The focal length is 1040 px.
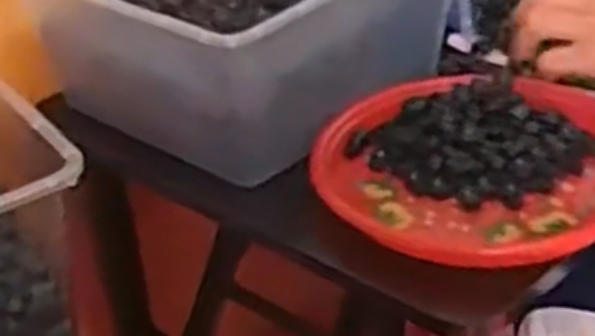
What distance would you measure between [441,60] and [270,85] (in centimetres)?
27.7

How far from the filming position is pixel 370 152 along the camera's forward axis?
0.87m

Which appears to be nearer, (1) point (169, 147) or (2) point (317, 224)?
(2) point (317, 224)

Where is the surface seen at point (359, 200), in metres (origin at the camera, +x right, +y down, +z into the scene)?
(0.048, 0.025, 0.805)

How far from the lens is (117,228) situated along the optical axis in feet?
3.43

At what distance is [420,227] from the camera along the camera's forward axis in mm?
777

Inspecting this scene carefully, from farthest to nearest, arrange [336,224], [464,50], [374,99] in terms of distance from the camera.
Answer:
1. [464,50]
2. [374,99]
3. [336,224]

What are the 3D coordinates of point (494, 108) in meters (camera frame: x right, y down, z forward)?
(0.158, -0.048, 0.860)

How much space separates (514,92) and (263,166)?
22.4 centimetres

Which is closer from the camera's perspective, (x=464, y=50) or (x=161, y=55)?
(x=161, y=55)

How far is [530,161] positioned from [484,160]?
0.03m

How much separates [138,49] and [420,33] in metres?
0.27

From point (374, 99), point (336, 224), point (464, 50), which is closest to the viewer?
point (336, 224)

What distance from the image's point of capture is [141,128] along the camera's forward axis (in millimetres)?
905

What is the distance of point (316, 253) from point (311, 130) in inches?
4.21

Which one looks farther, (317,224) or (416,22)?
(416,22)

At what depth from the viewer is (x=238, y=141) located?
80.5 cm

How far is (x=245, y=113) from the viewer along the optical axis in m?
0.78

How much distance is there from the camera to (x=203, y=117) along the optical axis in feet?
2.69

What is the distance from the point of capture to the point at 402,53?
0.92 metres

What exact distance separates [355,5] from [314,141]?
4.36 inches

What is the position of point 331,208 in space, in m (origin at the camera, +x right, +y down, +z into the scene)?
(0.026, 0.031, 0.789)

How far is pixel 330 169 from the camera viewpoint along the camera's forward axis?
0.82 m
